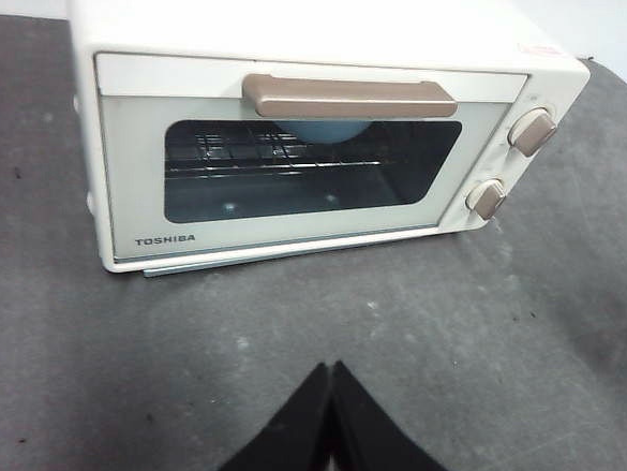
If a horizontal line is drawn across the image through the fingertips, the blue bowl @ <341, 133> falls above it.
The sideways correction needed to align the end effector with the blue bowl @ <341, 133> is 0.6 centimetres right.
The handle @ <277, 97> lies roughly 18.1 centimetres from the fingertips.
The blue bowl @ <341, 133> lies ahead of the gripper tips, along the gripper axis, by 24.3 centimetres.
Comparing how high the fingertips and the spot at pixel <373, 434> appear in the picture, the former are higher.
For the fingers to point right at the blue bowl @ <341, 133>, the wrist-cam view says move up.
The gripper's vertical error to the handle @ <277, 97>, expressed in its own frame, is 6.0 centimetres up.
